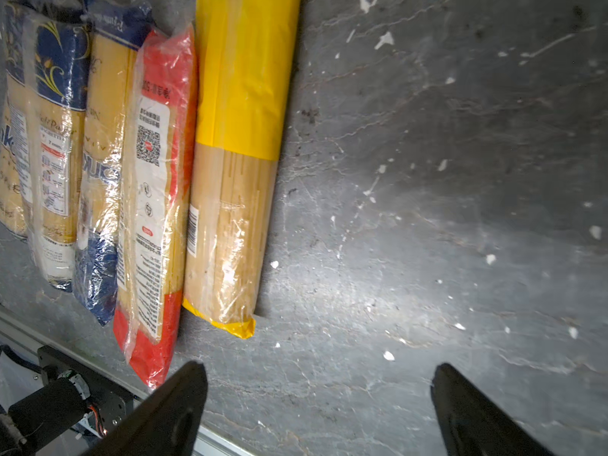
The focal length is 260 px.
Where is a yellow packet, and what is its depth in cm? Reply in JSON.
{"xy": [234, 178], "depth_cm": 18.0}
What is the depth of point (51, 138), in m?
0.226
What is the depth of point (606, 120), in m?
0.129
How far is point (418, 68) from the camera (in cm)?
15.4
